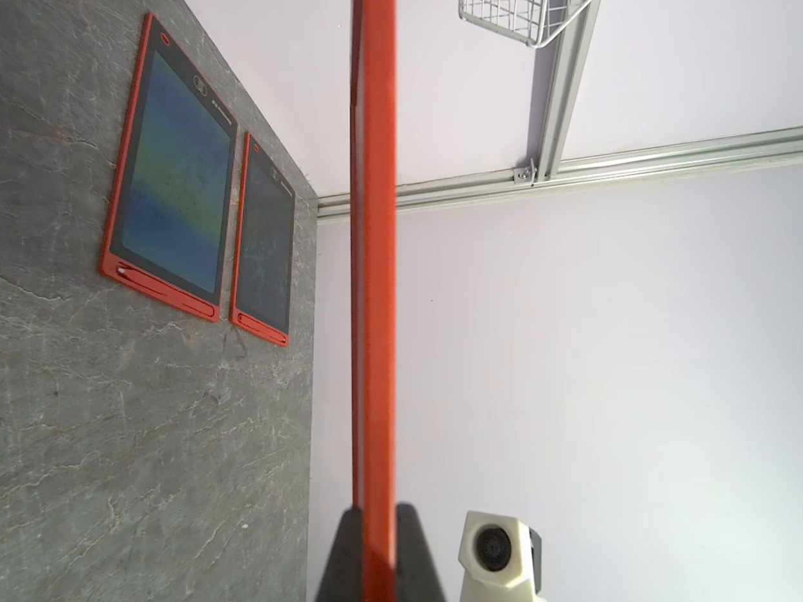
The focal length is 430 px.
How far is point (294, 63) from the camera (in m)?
0.520
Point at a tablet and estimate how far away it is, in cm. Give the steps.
Location: (165, 232)
Edge pixels: (159, 299), (192, 63)
Size in pixels = sqrt((192 - 159)^2 + (299 - 63)^2) = 238 px
Physical size: about 22.4 cm
Depth = focal length * physical size / size in pixels = 430 * 22.4 / 238 = 40.5 cm
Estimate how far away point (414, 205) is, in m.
0.790
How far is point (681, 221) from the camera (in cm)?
68.5
